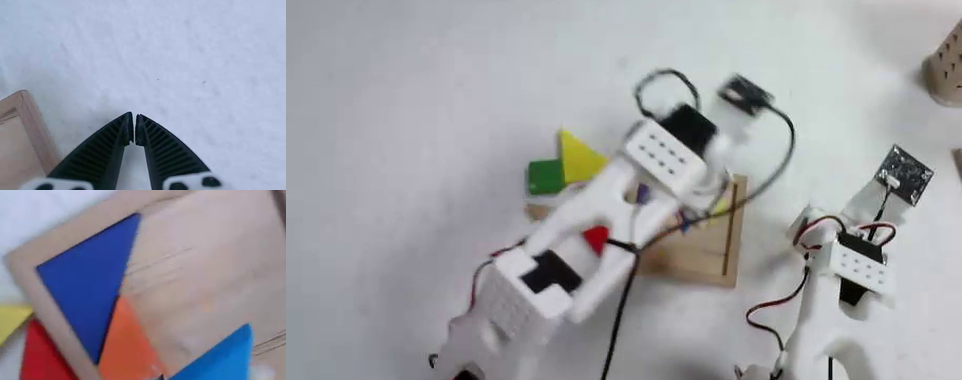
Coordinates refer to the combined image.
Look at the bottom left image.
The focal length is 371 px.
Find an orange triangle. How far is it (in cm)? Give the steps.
Location: (128, 358)
Edge pixels: (100, 357), (145, 333)
Span in pixels = √((145 − 100)² + (357 − 333)²) = 51 px
Physical span ≈ 2.4 cm
Distance = focal length × physical span ÷ span in pixels = 371 × 2.4 ÷ 51 = 17.5 cm
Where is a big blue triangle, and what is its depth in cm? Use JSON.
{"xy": [91, 279], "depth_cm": 16.2}
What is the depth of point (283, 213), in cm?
15.7
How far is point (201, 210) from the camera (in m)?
0.156
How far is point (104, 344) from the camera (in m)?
0.169
